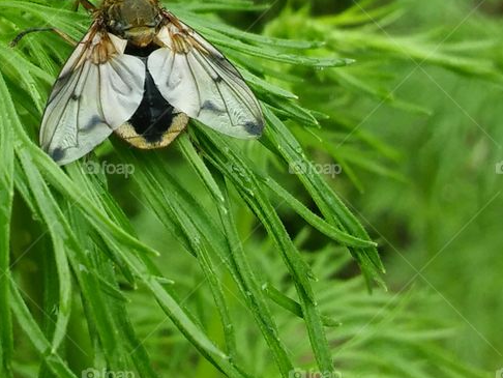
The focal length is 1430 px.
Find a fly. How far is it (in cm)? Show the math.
Pixel: (141, 74)
Opposite edges: (75, 52), (260, 108)
Size in pixels = √((260 − 75)² + (108 − 52)²) = 193 px
Physical size ≈ 1.1 cm
Distance = focal length × physical size / size in pixels = 1430 × 1.1 / 193 = 8.2 cm
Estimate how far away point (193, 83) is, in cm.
8.0
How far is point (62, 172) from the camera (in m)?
0.074
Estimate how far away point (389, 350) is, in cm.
11.3
